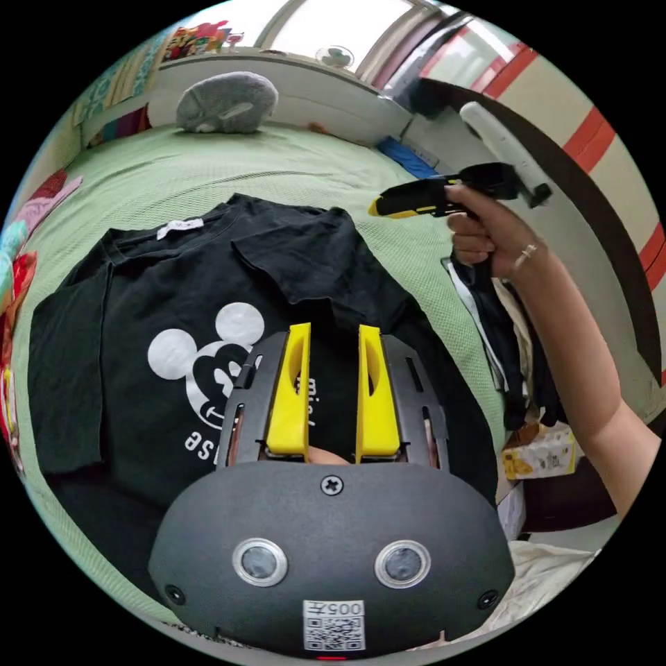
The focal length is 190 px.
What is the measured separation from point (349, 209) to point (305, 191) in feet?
0.32

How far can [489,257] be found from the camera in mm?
157

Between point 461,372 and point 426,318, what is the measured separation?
0.11 m

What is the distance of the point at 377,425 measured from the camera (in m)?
0.07

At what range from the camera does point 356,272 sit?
0.26 m

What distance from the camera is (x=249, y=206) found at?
234 mm

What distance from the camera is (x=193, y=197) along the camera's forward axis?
215 mm

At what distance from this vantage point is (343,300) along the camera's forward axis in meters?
0.23

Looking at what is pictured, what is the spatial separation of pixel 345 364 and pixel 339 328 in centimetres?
4.0

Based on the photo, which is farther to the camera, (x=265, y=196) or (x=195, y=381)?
(x=265, y=196)

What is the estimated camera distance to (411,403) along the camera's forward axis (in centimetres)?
7.6

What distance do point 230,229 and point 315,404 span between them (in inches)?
9.35

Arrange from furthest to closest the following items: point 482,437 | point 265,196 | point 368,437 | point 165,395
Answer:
point 265,196
point 482,437
point 165,395
point 368,437

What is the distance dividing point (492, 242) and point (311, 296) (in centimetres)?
20.4

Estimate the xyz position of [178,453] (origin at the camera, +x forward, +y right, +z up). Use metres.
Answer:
(0.108, -0.125, -0.092)

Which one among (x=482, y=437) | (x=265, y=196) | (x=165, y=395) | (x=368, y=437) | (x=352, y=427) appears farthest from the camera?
(x=265, y=196)

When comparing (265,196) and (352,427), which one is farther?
(265,196)

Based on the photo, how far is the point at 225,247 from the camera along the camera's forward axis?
0.20m

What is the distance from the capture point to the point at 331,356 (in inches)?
7.82

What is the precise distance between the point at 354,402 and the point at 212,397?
13.2cm

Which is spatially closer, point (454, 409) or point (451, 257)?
point (454, 409)

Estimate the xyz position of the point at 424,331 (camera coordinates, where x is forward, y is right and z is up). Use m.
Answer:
(0.265, 0.129, 0.010)

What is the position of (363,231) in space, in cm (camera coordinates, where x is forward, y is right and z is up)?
(32.5, 5.3, 19.6)
